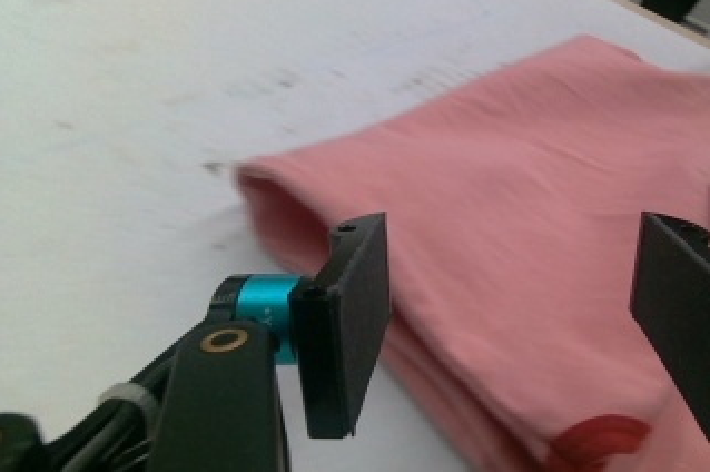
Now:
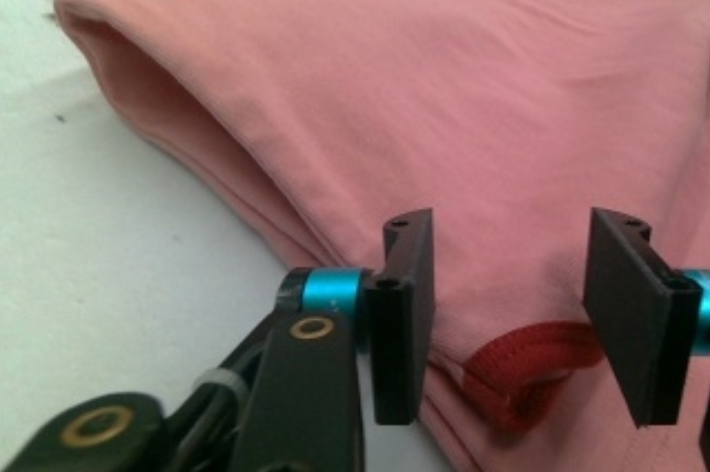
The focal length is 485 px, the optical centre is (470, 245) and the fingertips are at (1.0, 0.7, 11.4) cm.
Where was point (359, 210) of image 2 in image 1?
[449, 315]
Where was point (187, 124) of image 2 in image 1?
[316, 253]
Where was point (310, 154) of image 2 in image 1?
[415, 272]
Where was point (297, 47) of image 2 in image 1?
[399, 196]
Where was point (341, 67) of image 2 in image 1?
[429, 212]
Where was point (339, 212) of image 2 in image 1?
[438, 315]
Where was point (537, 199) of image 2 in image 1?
[577, 314]
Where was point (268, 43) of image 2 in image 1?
[380, 192]
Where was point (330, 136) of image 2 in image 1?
[425, 262]
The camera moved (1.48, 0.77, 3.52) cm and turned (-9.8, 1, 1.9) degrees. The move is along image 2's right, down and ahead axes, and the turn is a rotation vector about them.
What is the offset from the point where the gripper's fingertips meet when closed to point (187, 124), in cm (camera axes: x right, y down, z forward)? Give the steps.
Match in image 1: (316, 253)
Lens distortion: small
Without the rotation = (316, 253) rotated by (9.8, -1, -1.9) degrees = (304, 175)
Disparity in x = 304 - 187 = 117 px
Pixels from centre = 304 - 470 = -166 px
Depth = (focal length · move right - pixels from centre · move ahead) / disparity = (485 · 1.48 - (-166) · 3.52) / 117 = (717.8 - (-584.32)) / 117 = 1302.12 / 117 = 11.1 cm
Right of the camera = (x - centre x) · depth / focal length = (187 - 470) · 11.1 / 485 = -6.5 cm
Down from the camera = (y - centre y) · depth / focal length = (124 - 245) · 11.1 / 485 = -2.8 cm
Offset = (right, down, depth) - fingertips = (-6.5, -2.8, 11.1) - (1.0, 0.7, 11.4) = (-7.5, -3.5, -0.3) cm
Between the fingers? no
